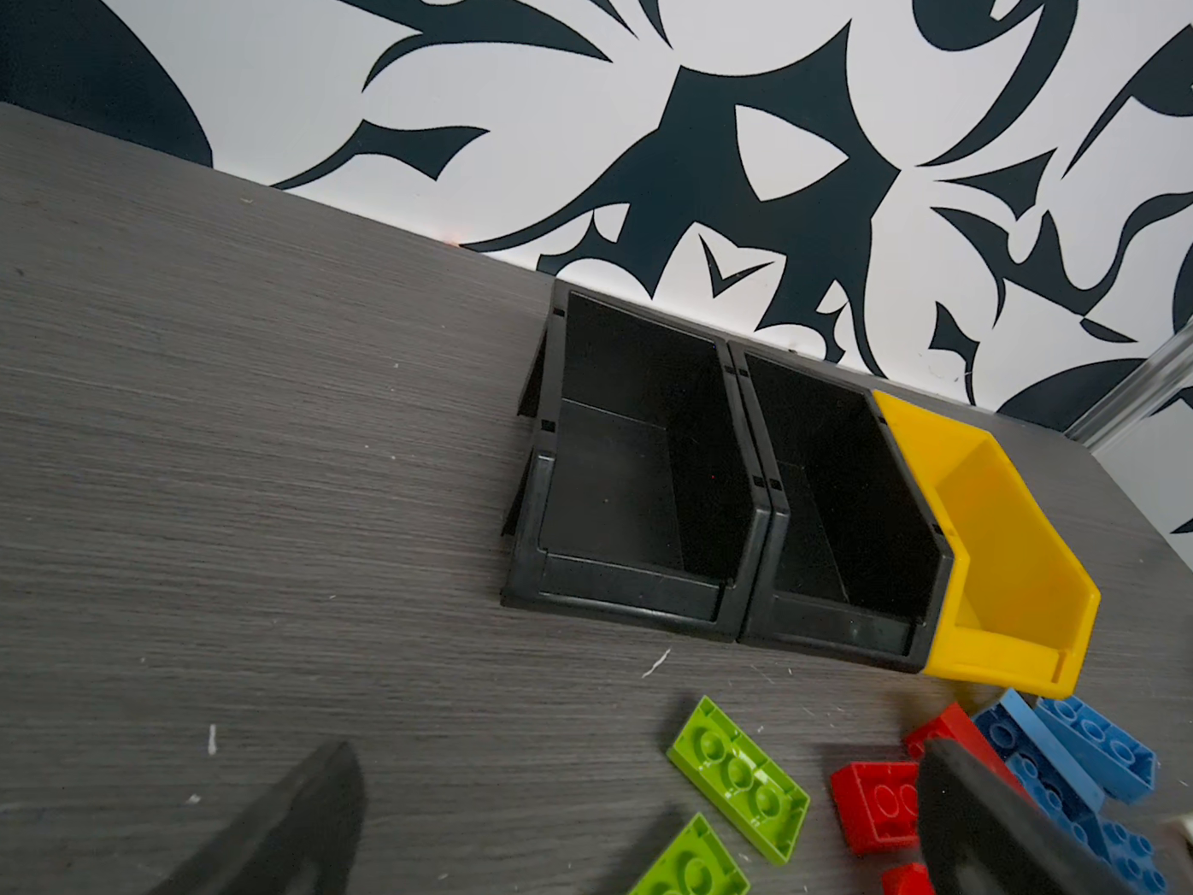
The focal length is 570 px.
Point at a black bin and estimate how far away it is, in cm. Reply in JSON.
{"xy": [642, 505], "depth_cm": 36.8}
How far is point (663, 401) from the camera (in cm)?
41.4
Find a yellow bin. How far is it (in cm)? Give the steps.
Position in the image: (1024, 597)
Edge pixels: (974, 427), (1022, 691)
Size in pixels = sqrt((1022 - 974)**2 + (691 - 427)**2) = 268 px
Physical size ~ 19.5 cm
Depth = focal length * physical size / size in pixels = 570 * 19.5 / 268 = 41.5 cm
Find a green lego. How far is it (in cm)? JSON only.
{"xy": [716, 755], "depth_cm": 26.9}
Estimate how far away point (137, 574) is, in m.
0.23
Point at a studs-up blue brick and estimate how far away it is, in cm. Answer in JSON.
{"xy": [1115, 758], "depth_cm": 34.4}
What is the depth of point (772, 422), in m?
0.43
